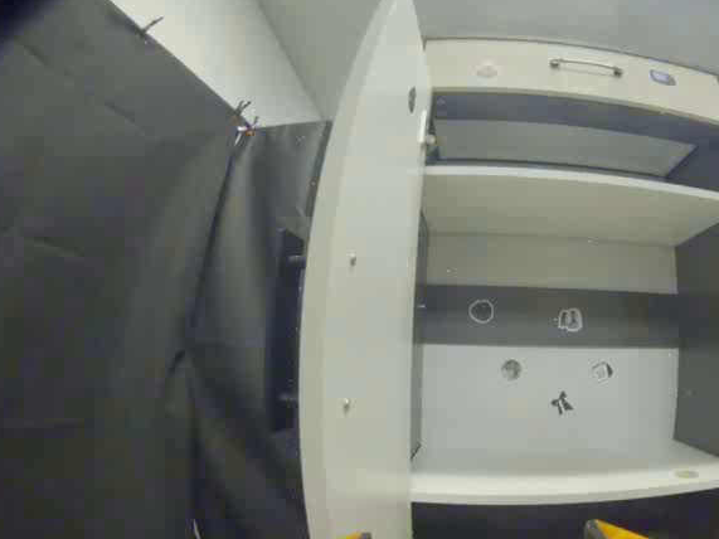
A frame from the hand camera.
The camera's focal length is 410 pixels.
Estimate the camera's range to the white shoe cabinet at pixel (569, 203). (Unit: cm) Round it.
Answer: about 50 cm
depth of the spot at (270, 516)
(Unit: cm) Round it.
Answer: about 72 cm
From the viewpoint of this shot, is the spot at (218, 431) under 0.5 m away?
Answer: nope
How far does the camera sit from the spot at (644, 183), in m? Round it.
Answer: about 0.41 m
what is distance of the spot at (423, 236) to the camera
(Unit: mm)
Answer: about 641 mm
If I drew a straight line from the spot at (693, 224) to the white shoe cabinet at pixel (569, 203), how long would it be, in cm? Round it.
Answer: about 21 cm
